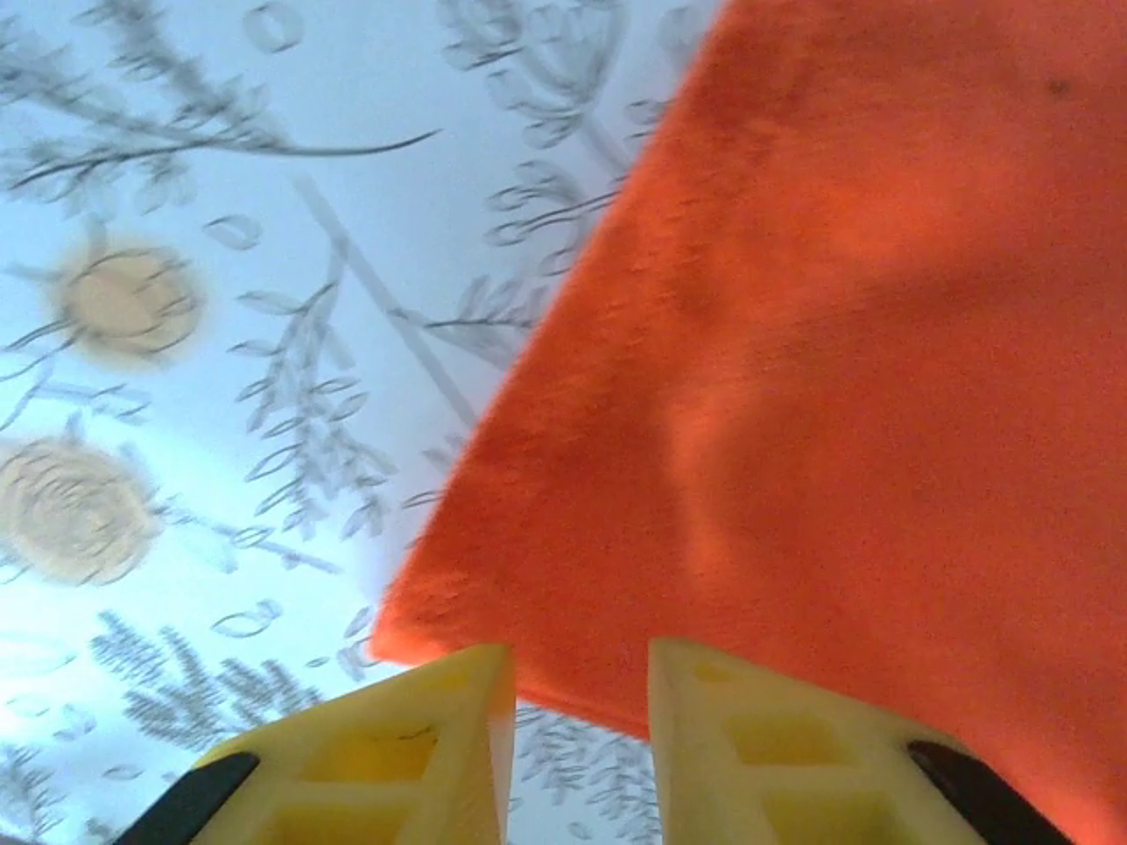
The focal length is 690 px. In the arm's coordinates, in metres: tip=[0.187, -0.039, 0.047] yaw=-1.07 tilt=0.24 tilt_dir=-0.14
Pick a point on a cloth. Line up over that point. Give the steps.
Cloth: at (803, 432)
Going straight down, the gripper lands at: (554, 563)
Gap right in the image ≈ 0.046 m
Gap up in the image ≈ 0.022 m
Image right, in the arm's axes = (cos(yaw), sin(yaw)) = (cos(-1.07), sin(-1.07)) = (0.480, -0.877)
Image up, in the arm's axes = (-sin(yaw), cos(yaw)) = (0.877, 0.480)
Move = gap right * image right + gap up * image up = 0.046 * (0.480, -0.877) + 0.022 * (0.877, 0.480) = (0.041, -0.030) m
New position = tip + move = (0.187, -0.039) + (0.041, -0.030) = (0.228, -0.069) m
Length of the move = sqrt(0.041^2 + (-0.030)^2) = 0.051 m
Lined up to begin with (within 0.02 m)? 0.051 >= 0.02, so no
